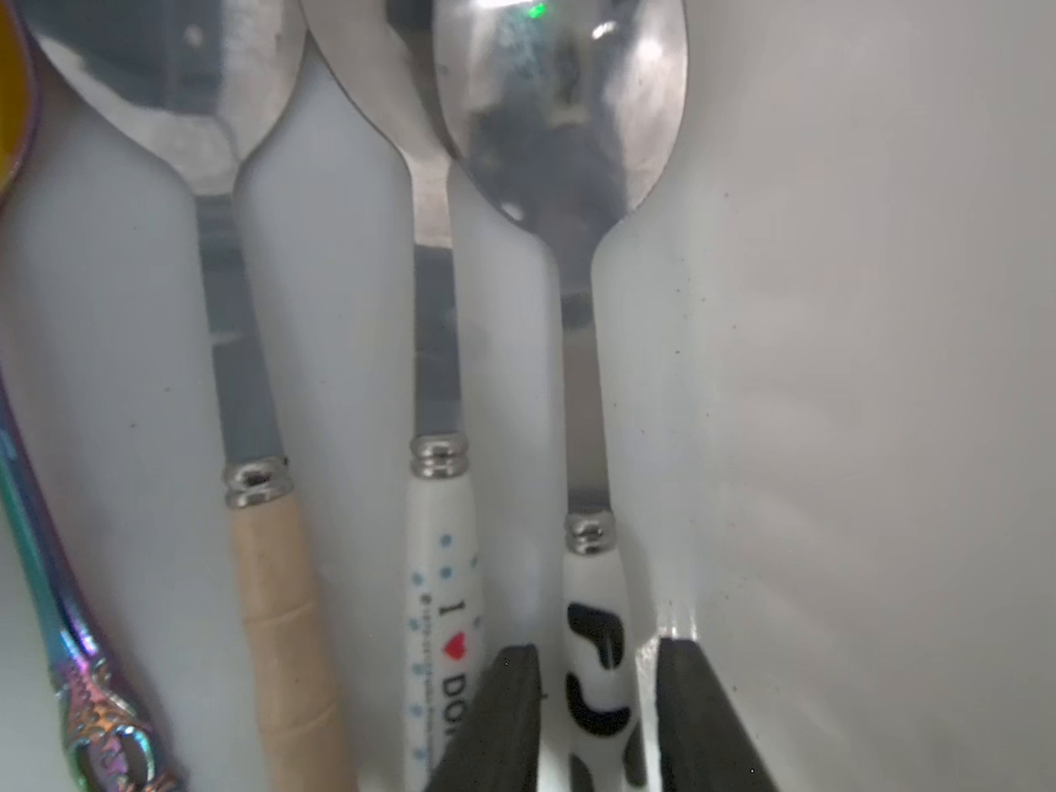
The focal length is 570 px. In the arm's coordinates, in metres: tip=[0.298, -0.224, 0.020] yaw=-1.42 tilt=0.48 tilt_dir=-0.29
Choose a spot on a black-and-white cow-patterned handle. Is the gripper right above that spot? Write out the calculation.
Black-and-white cow-patterned handle: pixel (595, 623)
Going straight down, the gripper lands at: (590, 666)
Offset right in the image ~ 0.000 m
Offset up in the image ~ 0.009 m
Image right, in the arm's axes = (cos(yaw), sin(yaw)) = (cos(-1.42), sin(-1.42)) = (0.150, -0.989)
Image up, in the arm's axes = (-sin(yaw), cos(yaw)) = (0.989, 0.150)
Move = offset right * image right + offset up * image up = 0.000 * (0.150, -0.989) + 0.009 * (0.989, 0.150) = (0.009, 0.001) m
Goal = tip + move = (0.298, -0.224) + (0.009, 0.001) = (0.307, -0.223) m
Distance to move = sqrt(0.009**2 + 0.001**2) = 0.009 m
Lined up (within 0.02 m)? 0.009 < 0.02, so yes
